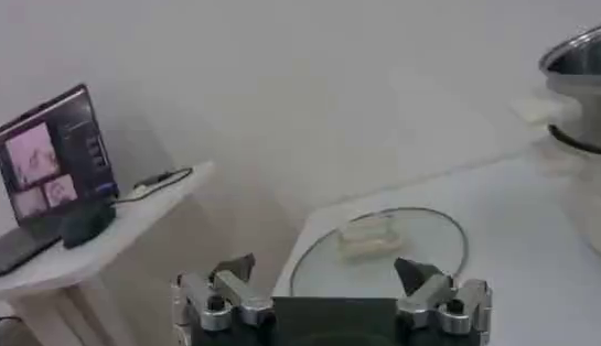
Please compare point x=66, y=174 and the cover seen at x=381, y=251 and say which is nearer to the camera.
The cover seen at x=381, y=251.
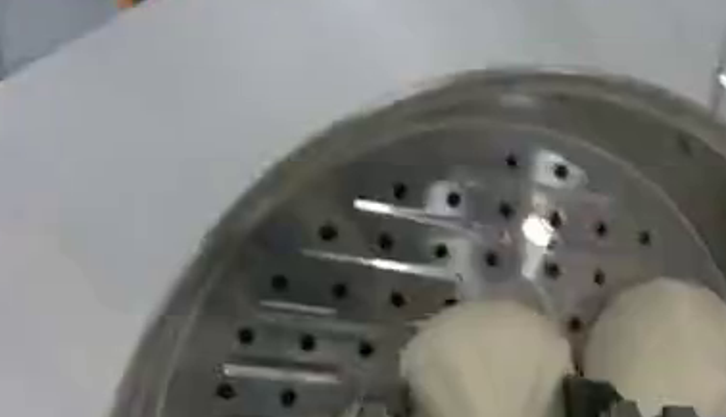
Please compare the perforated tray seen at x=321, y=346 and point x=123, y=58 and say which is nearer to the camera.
The perforated tray seen at x=321, y=346.
